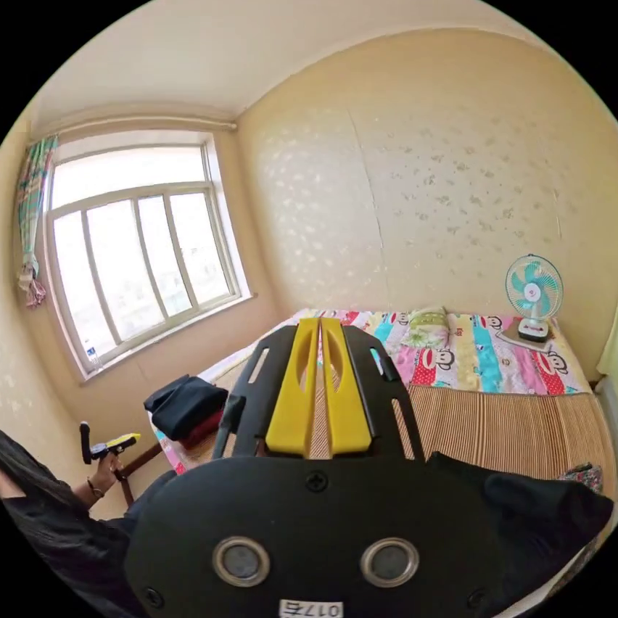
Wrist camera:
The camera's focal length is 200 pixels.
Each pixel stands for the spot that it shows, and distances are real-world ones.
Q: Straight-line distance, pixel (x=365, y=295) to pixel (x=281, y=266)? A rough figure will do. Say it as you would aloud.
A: Ninety-eight centimetres.
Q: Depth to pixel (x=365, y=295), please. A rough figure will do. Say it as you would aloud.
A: One hundred seventy-three centimetres.
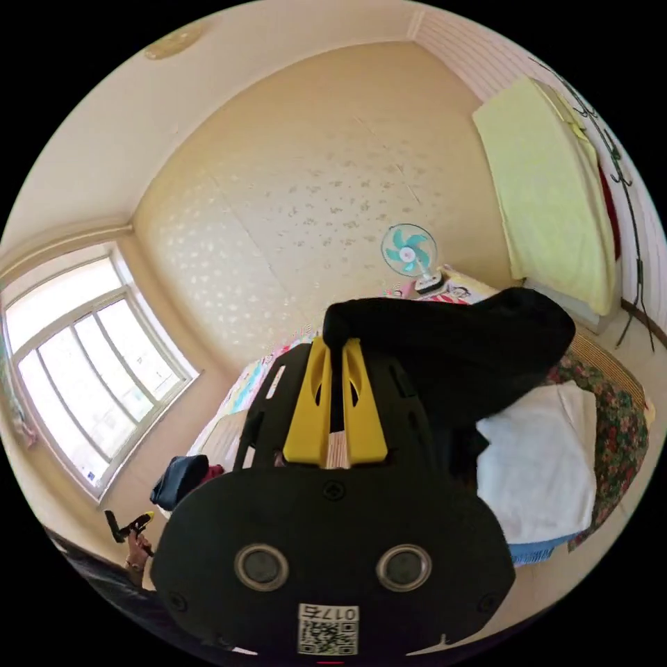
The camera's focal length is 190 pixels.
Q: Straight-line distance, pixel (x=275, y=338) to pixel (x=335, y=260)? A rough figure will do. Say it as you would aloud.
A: Ninety-four centimetres.
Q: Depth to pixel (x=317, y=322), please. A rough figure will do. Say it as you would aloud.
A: One hundred seventy-six centimetres.
